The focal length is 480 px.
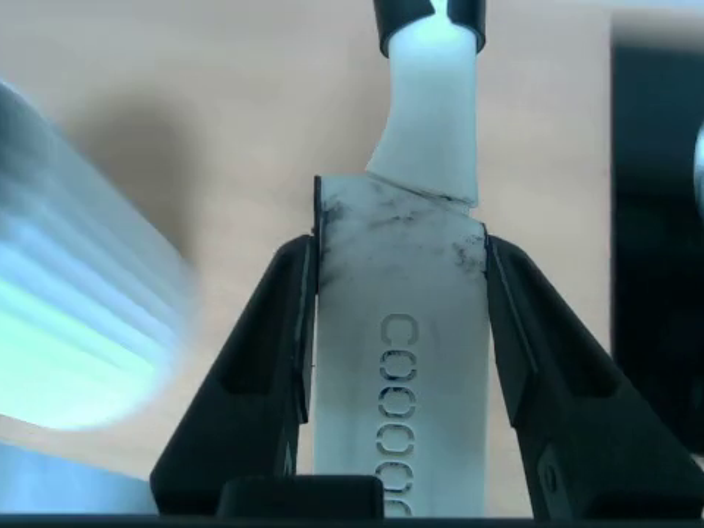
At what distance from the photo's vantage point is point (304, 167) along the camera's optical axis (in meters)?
0.439

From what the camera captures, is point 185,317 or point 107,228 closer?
point 107,228

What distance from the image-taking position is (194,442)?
0.240 feet

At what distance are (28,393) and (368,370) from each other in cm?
24.1

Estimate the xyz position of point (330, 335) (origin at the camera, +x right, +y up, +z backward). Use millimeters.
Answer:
(-5, -18, -121)

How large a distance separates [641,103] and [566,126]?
8.0cm

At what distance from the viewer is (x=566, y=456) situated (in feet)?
0.245

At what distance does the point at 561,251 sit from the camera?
15.02 inches

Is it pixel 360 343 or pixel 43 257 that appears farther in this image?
pixel 43 257

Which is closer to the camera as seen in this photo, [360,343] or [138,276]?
[360,343]

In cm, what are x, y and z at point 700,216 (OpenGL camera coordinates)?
(28.8, 3.9, -38.5)

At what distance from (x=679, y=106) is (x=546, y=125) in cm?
13.0

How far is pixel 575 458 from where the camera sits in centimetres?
7.2

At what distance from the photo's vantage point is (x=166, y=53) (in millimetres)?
526

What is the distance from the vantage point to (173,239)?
41.1cm

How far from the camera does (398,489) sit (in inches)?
4.60

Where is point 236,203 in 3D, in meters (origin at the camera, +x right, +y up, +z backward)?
(-0.102, 0.054, -0.425)

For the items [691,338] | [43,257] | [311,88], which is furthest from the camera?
[311,88]

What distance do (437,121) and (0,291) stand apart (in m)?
0.205

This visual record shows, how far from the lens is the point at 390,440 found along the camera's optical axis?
0.119 meters

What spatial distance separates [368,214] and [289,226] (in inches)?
11.27

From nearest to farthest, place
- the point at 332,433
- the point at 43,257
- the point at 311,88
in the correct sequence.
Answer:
the point at 332,433 < the point at 43,257 < the point at 311,88

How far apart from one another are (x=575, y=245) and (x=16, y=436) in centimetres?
44.4
